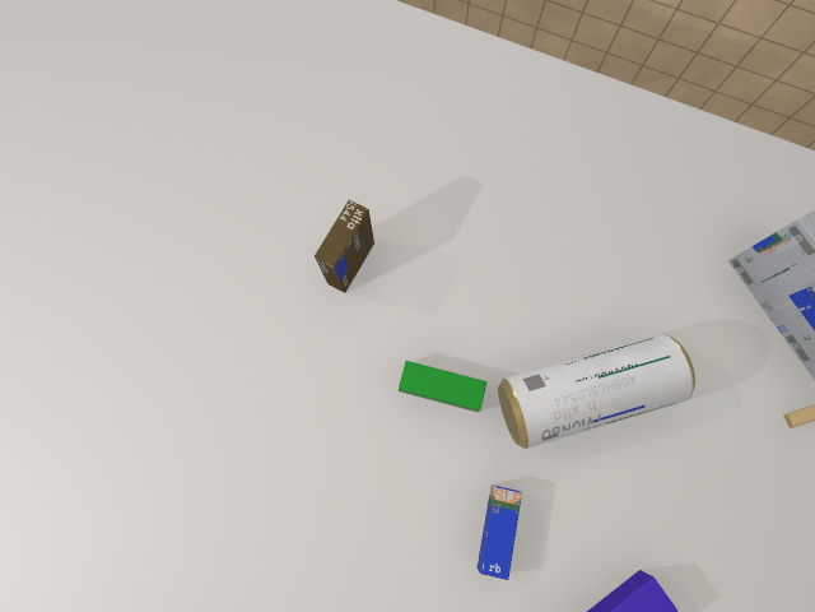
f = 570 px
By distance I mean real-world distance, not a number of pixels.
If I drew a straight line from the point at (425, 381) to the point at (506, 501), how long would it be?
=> 10.4 cm.
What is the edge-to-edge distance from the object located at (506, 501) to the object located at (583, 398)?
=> 3.1 cm.
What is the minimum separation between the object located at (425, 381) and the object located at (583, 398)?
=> 0.9 cm.
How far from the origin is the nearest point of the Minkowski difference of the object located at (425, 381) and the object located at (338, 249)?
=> 7.7 cm.
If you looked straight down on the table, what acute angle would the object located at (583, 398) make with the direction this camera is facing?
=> 75°.
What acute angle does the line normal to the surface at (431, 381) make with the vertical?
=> 0°.
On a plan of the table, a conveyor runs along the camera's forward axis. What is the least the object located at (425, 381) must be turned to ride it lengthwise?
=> 75°.
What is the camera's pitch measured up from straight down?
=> 14°.
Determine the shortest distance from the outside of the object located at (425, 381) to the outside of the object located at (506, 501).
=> 5.5 cm.
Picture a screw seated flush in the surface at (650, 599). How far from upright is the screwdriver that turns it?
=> 0°.
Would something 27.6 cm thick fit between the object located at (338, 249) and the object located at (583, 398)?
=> No.
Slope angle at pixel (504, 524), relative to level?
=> 0°.
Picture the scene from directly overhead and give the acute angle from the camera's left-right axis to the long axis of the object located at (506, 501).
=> 78°.
